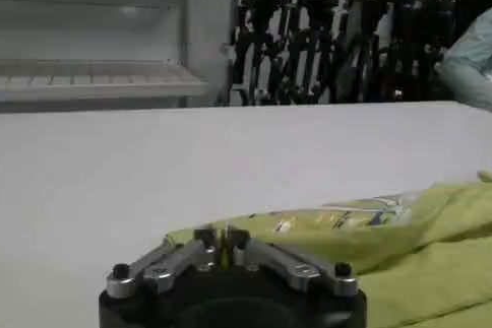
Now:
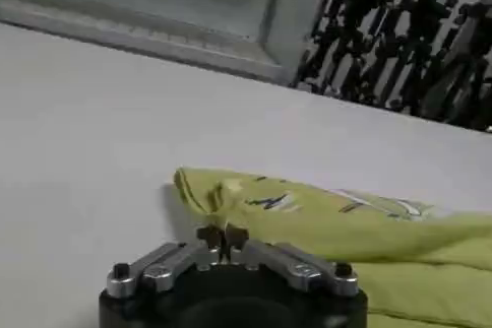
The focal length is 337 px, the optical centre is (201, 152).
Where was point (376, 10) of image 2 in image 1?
[279, 12]
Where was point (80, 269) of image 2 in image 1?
out of view
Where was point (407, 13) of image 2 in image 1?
[304, 9]
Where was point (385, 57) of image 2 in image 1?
[298, 51]
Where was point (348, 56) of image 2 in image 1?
[266, 58]
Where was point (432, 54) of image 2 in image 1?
[333, 39]
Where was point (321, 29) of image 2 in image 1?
[236, 38]
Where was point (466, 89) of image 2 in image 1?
[368, 63]
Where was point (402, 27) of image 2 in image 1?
[303, 22]
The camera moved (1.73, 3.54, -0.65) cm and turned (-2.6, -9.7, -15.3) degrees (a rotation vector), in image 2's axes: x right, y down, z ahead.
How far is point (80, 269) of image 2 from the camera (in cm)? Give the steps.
Match in image 1: out of view, so can't triangulate
Depth ~ 19.3 cm
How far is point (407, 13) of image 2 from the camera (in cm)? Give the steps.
Match in image 1: (304, 9)
Lens distortion: small
Without the rotation = (304, 9) rotated by (2.6, 9.7, 15.3) degrees = (414, 22)
Parallax in y = 22 - 13 = 9 px, too small to triangulate
Depth ~ 123.2 cm
